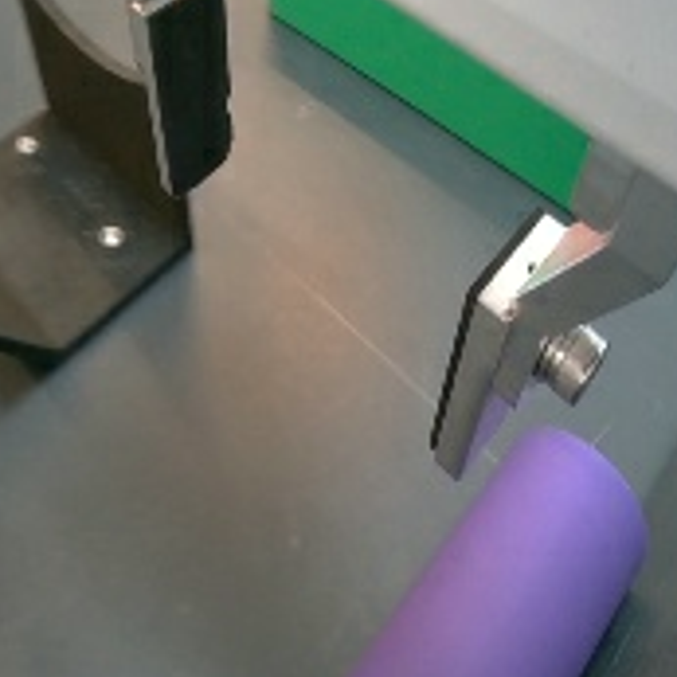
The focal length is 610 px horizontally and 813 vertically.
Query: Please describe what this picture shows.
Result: The picture shows the open jaws of a gripper above a dark grey surface, with a purple cylindrical object at the lower right, a black bracket with screws at the left, and a green object partly visible near the top.
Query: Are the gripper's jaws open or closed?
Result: The gripper's jaws are open, with nothing held between them.
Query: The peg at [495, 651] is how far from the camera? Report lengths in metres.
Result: I'd say 0.162 m.
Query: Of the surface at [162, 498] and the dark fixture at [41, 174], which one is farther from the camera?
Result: I think the dark fixture at [41, 174].
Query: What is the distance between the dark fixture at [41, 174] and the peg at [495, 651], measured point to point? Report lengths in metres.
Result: That's roughly 0.276 m.
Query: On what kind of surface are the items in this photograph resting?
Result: A flat, dark grey surface.
